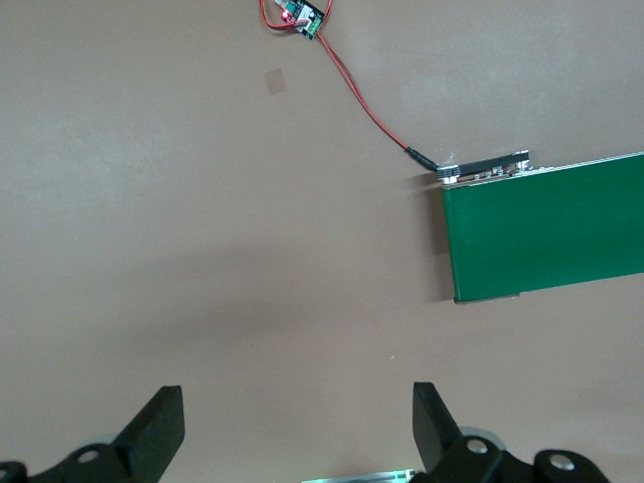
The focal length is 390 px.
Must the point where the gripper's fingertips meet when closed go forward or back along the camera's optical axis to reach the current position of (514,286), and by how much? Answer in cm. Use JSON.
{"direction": "forward", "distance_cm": 33.2}

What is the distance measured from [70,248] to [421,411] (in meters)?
0.625

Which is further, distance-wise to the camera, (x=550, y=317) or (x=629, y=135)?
(x=550, y=317)

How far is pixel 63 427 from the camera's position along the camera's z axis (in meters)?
0.666

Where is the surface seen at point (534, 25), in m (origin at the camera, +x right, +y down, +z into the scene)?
(0.268, -0.281, 0.493)

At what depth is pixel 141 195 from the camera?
56.9 cm

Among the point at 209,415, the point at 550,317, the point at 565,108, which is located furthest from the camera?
the point at 209,415

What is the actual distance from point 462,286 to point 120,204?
0.499 meters

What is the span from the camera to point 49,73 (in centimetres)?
53.7

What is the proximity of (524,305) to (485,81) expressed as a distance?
32.4 cm

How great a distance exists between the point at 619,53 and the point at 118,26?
0.656m

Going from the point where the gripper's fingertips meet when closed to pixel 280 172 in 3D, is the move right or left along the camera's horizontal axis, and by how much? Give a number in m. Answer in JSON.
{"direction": "left", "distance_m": 0.053}

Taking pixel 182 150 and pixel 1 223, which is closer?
pixel 182 150

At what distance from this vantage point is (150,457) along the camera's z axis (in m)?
0.122

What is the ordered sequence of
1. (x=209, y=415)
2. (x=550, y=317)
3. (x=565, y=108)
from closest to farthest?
(x=565, y=108) → (x=550, y=317) → (x=209, y=415)

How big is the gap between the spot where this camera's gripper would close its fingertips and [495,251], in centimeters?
40.0

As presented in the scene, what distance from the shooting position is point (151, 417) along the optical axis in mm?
124

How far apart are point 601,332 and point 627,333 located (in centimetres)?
3.8

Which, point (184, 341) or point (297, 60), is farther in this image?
point (184, 341)

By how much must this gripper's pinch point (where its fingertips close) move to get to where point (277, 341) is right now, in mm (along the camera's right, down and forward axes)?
(-64, 87, 445)

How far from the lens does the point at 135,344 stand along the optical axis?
2.046 feet

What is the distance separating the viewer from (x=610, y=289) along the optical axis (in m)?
0.564

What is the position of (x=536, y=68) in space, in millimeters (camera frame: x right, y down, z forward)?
(276, -231, 504)

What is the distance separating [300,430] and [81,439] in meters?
0.384

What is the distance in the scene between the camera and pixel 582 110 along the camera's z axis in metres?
0.512

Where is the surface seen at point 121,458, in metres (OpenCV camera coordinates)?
(-0.058, 0.060, 0.109)

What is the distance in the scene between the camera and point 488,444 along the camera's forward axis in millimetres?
103
